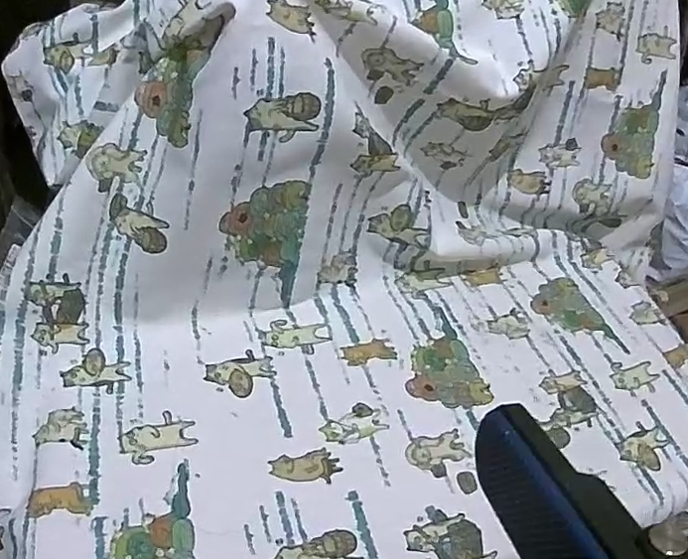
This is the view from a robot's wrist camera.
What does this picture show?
A white cloth printed with small cartoon animals, leafy clusters and broken teal lines is draped in front of a dark gripper finger.
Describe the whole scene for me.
A white patterned fabric fills most of the view, lying fairly flat in the foreground and rising into folds toward the back. A black and dark blue gripper finger reaches in from the lower right. Small parts of a darker background and something pale show around the fabric's edges.
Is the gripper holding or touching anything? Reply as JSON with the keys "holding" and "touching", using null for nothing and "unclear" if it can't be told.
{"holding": null, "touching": "unclear"}
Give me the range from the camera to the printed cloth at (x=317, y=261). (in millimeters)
494 millimetres
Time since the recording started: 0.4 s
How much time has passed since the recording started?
0.4 seconds
